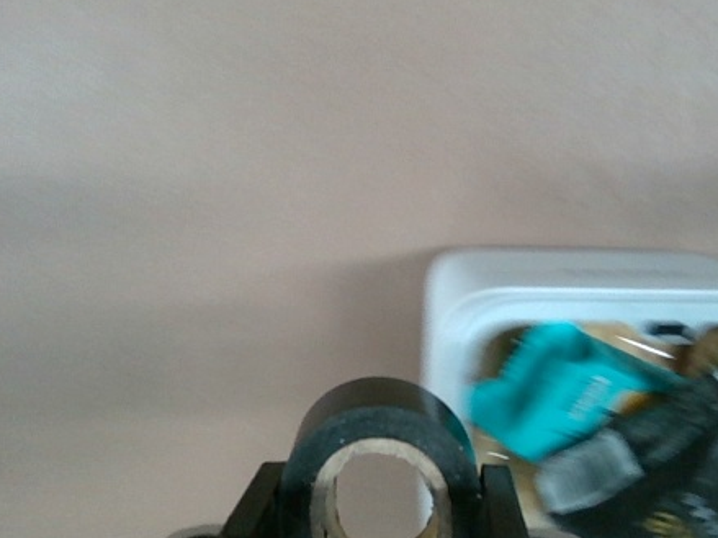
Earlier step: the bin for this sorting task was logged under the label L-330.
What's the distance to the spot seen at (695, 478) from the camera position? 20.1 centimeters
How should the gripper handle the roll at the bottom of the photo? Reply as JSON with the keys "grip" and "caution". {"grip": "hold it by opposite sides of its outer edge", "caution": "squeeze only enough to stop it slipping, so the ring isn't crushed"}
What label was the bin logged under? L-330
depth from camera for the spot at (666, 40) 28.6 centimeters
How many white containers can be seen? There is one white container in view.
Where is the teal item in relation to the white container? Inside the white container
need distance the black tape roll seen at (372, 403) to the spot seen at (695, 478) 13.3 centimeters
Who's farther from the camera here, the black tape roll seen at (372, 403) or the spot at (190, 234)? The spot at (190, 234)
